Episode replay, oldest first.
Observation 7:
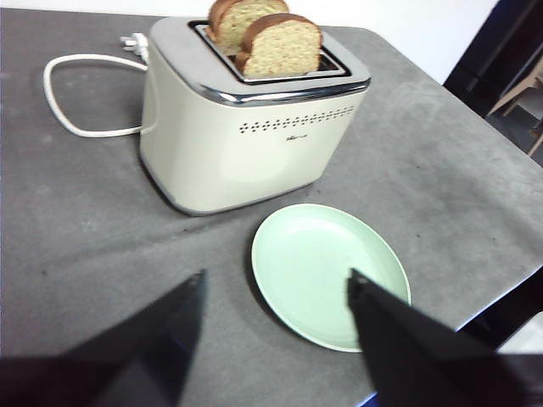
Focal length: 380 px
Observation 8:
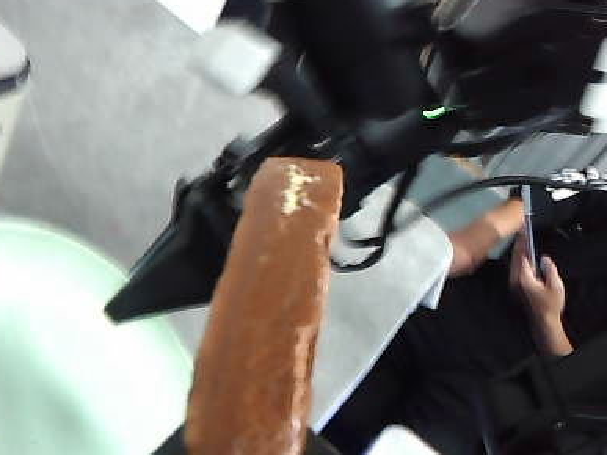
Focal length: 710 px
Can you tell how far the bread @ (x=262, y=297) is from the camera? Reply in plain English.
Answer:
Along the camera's viewing axis, the bread @ (x=262, y=297) is 102 millimeters out.
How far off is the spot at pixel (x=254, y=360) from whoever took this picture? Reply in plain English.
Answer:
The camera's distance to the spot at pixel (x=254, y=360) comes out to 95 millimeters.
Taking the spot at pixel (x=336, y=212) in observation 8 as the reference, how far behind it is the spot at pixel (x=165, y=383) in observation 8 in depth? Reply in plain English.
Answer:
How much farther the spot at pixel (x=165, y=383) in observation 8 is than the spot at pixel (x=336, y=212) in observation 8 from the camera: 239 millimeters.
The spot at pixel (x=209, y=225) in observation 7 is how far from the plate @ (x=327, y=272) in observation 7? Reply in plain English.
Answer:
Going straight from the plate @ (x=327, y=272) in observation 7 to the spot at pixel (x=209, y=225) in observation 7 covers 156 millimeters.
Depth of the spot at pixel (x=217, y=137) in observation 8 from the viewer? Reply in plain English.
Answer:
The distance from the camera to the spot at pixel (x=217, y=137) in observation 8 is 860 millimeters.
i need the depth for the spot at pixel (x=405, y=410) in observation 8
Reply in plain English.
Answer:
Seen from the camera, the spot at pixel (x=405, y=410) in observation 8 lies at a depth of 1111 millimeters.
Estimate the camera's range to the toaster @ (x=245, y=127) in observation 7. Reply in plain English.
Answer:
The toaster @ (x=245, y=127) in observation 7 is at a depth of 380 millimeters.
